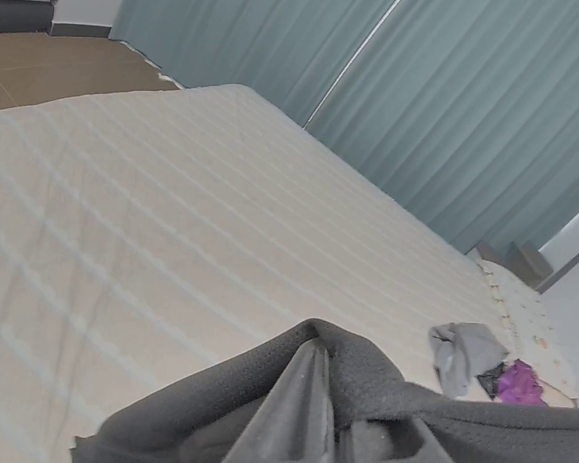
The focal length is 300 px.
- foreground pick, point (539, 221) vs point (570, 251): Point (570, 251)
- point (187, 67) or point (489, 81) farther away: Point (187, 67)
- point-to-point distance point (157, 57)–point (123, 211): 1.86 meters
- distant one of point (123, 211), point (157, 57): Point (157, 57)
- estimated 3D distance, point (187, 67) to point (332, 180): 1.39 meters
